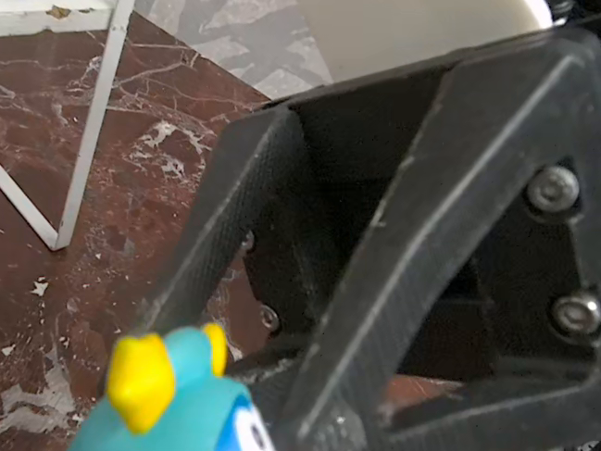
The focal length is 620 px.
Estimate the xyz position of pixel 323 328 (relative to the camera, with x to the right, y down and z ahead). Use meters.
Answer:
(0.002, 0.013, 0.090)

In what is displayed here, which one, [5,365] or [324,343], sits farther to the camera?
[5,365]

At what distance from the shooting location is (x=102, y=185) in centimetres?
46.7

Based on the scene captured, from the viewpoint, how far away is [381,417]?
0.09 m

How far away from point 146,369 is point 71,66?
0.57 metres

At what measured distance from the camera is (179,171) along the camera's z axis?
527 millimetres

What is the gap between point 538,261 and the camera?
0.12 m

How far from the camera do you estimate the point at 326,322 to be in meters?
0.09

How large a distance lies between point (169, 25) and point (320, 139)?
0.73 meters

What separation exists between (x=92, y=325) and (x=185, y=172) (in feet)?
0.63

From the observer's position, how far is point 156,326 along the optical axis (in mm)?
106

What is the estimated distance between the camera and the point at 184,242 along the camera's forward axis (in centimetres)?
12.1

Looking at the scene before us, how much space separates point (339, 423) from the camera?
0.08 m

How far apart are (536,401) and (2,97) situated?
497 mm

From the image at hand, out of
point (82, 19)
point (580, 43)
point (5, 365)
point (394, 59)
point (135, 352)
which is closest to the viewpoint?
point (135, 352)

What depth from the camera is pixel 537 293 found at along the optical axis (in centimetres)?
12.1

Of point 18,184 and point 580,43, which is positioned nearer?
point 580,43

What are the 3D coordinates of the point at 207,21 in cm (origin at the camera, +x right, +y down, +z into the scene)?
(-12.5, -24.8, 79.6)

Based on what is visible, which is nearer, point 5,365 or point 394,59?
point 394,59

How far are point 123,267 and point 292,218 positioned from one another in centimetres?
29.4

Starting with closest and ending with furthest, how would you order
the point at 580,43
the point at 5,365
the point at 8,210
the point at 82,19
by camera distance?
the point at 580,43 < the point at 82,19 < the point at 5,365 < the point at 8,210

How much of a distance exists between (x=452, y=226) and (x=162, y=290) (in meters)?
0.05

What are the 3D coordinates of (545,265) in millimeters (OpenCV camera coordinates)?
(41, 6, 119)
